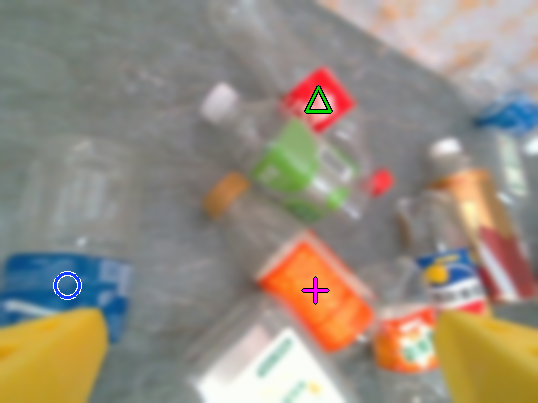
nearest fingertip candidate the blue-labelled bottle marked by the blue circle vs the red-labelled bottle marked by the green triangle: The blue-labelled bottle
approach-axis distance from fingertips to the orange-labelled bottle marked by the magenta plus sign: 4.4 inches
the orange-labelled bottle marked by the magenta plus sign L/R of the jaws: Right
